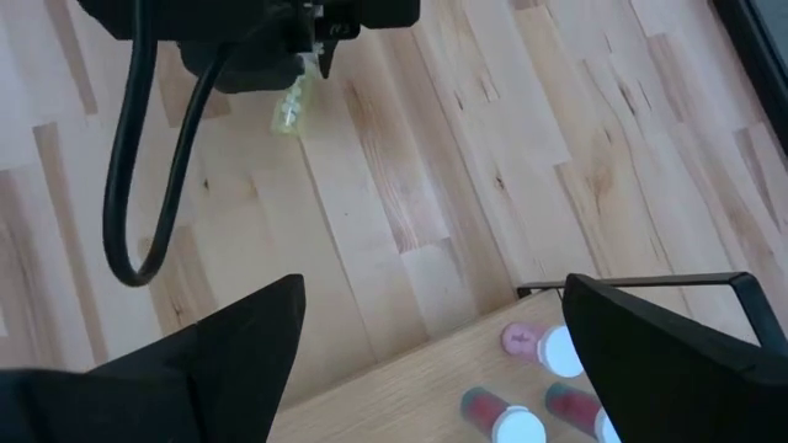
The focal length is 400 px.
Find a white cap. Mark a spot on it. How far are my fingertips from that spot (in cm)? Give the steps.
Where the fingertips would meet: at (439, 291), depth ≈ 10.9 cm
White cap: at (559, 358), depth ≈ 21.0 cm
Forward = object depth − fingertip depth = 21.0 − 10.9 = 10.1 cm
Right of the fingertips ≈ 7.3 cm
Down from the fingertips ≈ 5.3 cm
Total distance = √(forward² + right² + down²) = √(10.1² + 7.3² + 5.3²) = 13.5 cm
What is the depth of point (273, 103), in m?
0.32
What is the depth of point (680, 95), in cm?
38.6
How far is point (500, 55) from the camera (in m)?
0.36
